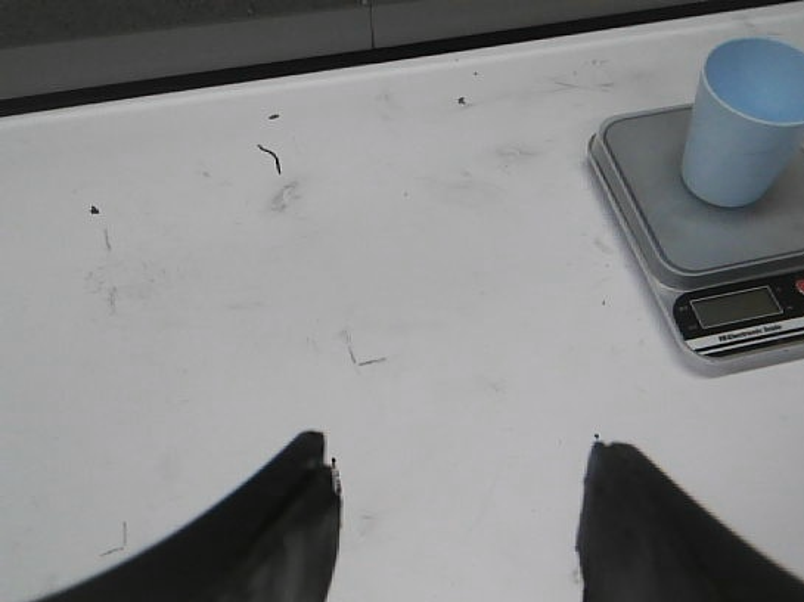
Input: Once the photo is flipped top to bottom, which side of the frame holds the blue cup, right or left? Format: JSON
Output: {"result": "right"}
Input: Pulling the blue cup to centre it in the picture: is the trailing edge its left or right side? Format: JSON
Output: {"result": "right"}
